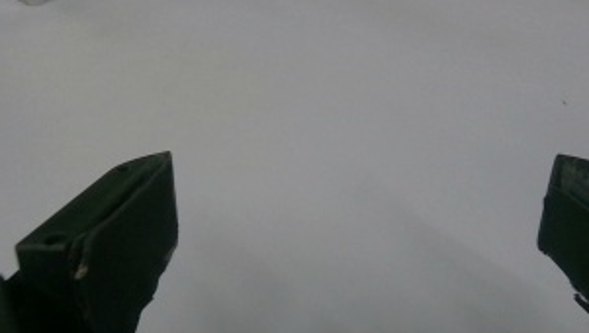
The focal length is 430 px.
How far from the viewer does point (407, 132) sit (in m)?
0.217

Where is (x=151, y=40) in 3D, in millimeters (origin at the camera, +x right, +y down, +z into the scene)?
(-95, -84, 284)

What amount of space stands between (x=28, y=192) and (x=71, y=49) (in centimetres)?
12.2

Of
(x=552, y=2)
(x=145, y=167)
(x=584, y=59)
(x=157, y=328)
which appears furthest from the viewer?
(x=552, y=2)

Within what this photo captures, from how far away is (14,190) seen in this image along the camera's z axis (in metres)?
0.196

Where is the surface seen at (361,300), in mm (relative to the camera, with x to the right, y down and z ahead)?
(24, 49, 155)

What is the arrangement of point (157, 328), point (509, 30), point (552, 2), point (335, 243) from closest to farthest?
point (157, 328), point (335, 243), point (509, 30), point (552, 2)

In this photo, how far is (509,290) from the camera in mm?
156

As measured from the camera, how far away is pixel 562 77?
9.71 inches

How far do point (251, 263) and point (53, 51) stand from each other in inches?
8.14

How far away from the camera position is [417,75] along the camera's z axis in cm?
25.1

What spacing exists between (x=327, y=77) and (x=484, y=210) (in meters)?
0.118

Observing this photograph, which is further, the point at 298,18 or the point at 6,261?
the point at 298,18

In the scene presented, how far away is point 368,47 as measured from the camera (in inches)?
10.72

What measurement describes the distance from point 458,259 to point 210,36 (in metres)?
0.211

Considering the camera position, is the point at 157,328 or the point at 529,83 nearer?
the point at 157,328

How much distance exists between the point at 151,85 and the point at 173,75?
14 mm

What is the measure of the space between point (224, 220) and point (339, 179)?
0.055 metres

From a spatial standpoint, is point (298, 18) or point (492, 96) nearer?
point (492, 96)

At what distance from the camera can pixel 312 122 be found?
223 mm

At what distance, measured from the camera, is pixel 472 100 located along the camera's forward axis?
23.3 cm

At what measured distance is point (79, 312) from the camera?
0.207ft

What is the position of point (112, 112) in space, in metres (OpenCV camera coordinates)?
(-0.097, -0.029, 0.232)
